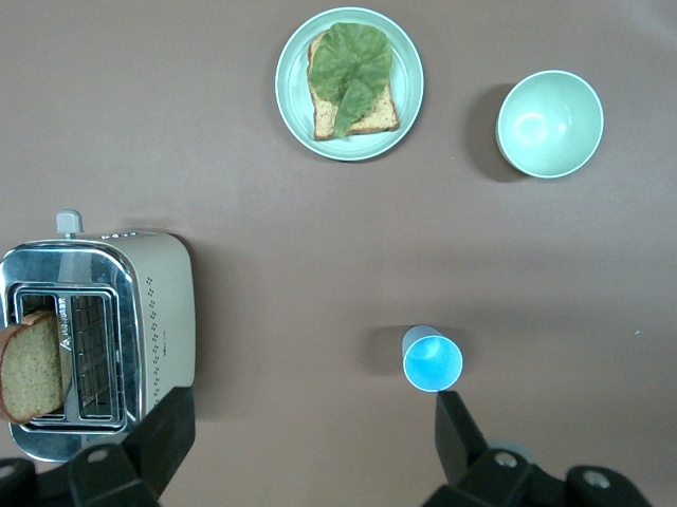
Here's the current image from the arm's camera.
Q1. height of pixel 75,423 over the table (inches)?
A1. 6.9

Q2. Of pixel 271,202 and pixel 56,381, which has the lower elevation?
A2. pixel 271,202

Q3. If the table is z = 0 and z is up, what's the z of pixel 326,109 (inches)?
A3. 0.8

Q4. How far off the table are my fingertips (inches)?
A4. 17.3

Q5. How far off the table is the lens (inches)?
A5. 23.4

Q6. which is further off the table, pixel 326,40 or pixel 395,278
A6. pixel 326,40

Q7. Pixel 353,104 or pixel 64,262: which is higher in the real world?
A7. pixel 64,262

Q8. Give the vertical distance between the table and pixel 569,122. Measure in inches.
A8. 0.9

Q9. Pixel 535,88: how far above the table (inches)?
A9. 1.1

